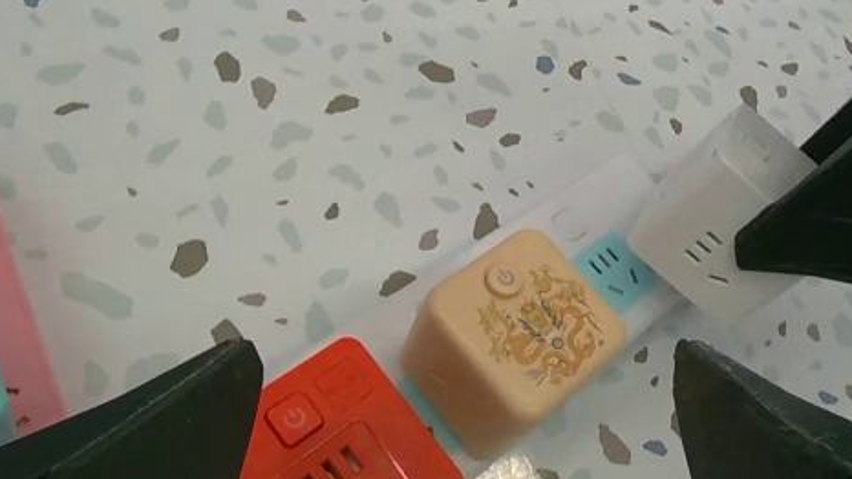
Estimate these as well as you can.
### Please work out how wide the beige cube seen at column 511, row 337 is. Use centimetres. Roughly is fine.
7 cm

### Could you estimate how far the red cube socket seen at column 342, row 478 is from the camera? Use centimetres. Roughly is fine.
20 cm

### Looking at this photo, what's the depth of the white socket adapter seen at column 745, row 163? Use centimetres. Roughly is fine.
27 cm

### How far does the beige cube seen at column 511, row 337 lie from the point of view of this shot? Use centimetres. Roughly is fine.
24 cm

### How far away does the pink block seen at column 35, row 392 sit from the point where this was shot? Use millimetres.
238 mm

